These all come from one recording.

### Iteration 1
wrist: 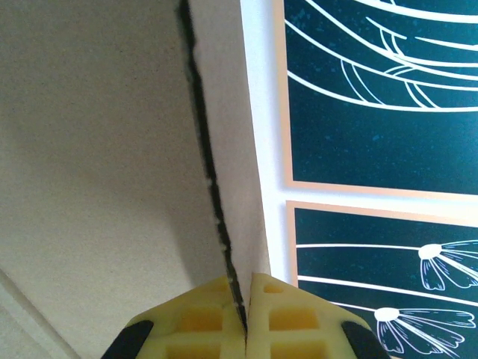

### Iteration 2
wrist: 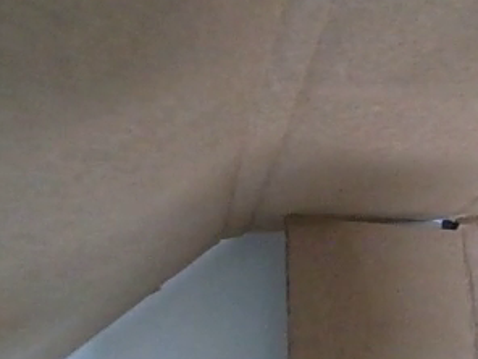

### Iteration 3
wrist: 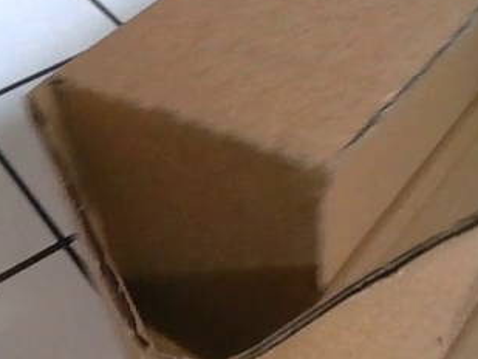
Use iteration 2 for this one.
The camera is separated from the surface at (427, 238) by 0.152 metres.
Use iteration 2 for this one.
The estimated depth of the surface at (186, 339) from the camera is 0.142 metres.
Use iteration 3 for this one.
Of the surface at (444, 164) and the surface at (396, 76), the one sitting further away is the surface at (444, 164).
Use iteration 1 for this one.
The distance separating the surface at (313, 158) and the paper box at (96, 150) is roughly 0.276 metres.
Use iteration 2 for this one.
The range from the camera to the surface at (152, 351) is 0.141 metres.
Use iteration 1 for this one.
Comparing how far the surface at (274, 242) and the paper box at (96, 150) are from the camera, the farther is the surface at (274, 242).
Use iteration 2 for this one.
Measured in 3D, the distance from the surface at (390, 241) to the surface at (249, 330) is 0.039 metres.
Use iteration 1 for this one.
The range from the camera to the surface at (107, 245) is 0.131 metres.
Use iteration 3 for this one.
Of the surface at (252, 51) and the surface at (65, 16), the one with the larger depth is the surface at (65, 16).
